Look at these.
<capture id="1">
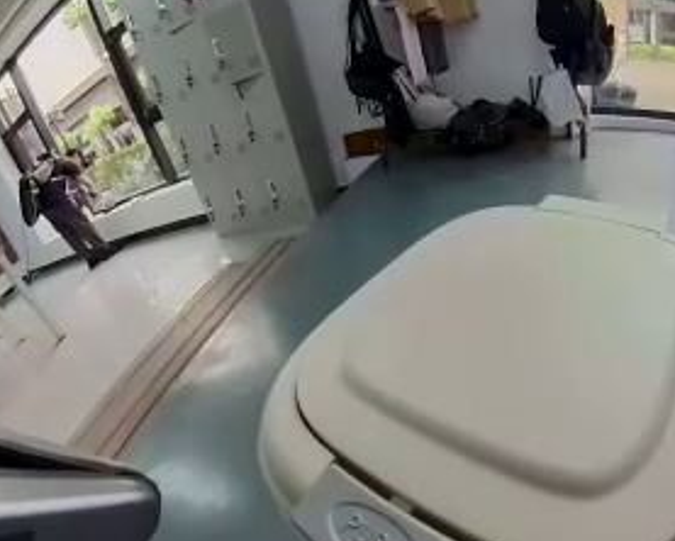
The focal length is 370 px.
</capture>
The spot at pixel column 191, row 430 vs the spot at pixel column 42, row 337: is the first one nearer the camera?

yes

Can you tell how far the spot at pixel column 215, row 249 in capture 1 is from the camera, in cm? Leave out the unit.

270

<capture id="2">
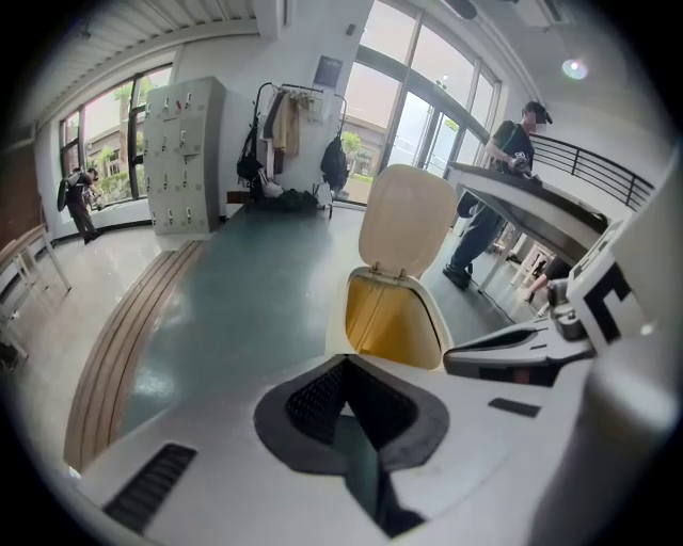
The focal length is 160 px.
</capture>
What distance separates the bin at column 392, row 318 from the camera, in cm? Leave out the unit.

45

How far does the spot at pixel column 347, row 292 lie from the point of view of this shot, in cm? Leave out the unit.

29

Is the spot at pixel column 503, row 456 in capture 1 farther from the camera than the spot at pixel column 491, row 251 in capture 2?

no

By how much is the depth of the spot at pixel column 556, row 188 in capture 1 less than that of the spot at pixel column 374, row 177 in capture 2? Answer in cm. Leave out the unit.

121

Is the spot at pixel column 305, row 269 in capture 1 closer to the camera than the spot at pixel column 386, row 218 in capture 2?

no

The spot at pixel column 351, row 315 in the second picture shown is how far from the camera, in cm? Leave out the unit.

45

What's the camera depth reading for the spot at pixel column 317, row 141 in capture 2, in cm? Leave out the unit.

172

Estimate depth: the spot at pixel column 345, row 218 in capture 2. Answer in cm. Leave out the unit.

213

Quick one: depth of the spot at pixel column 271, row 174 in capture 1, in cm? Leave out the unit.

238

